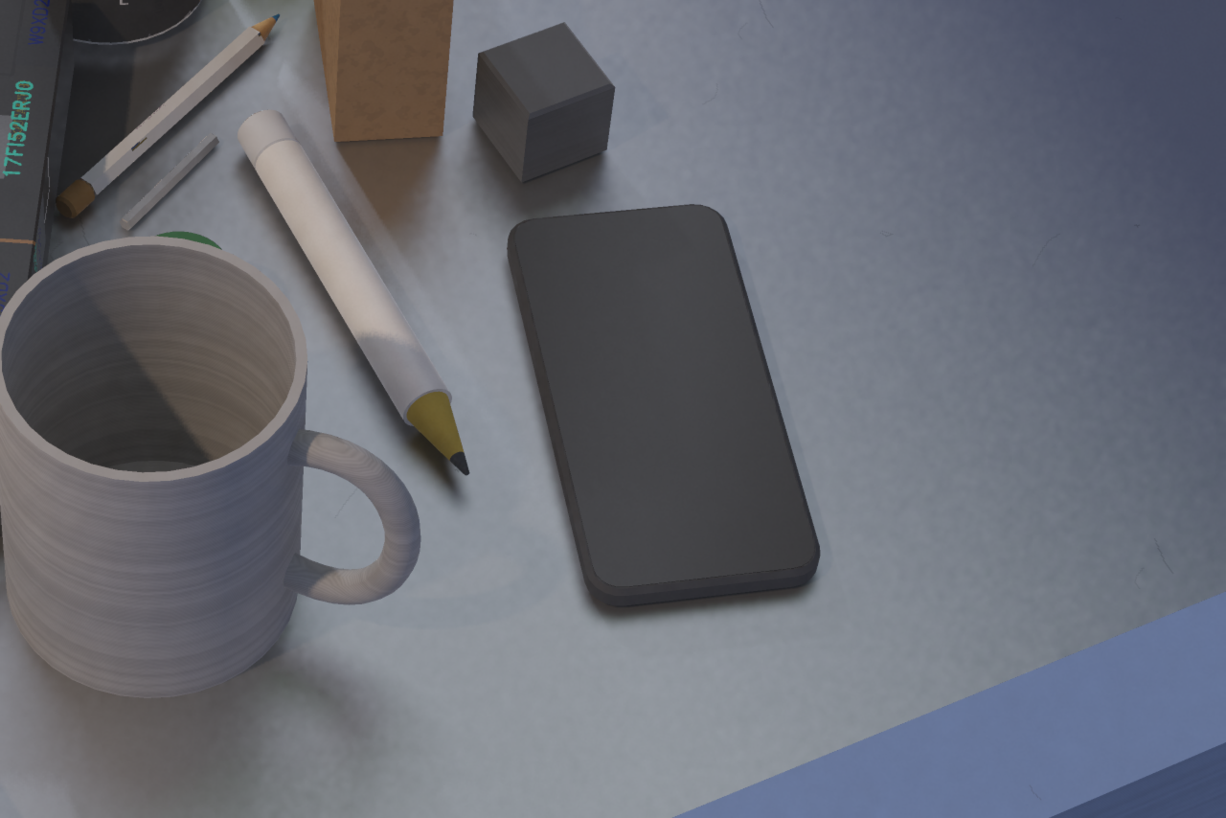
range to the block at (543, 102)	109.6 cm
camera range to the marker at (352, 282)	106.5 cm
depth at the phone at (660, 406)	105.6 cm
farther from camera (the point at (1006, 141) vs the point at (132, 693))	the point at (1006, 141)
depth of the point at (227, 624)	96.9 cm
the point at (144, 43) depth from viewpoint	113.9 cm
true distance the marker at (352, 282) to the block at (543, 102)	8.6 cm
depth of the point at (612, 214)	110.1 cm
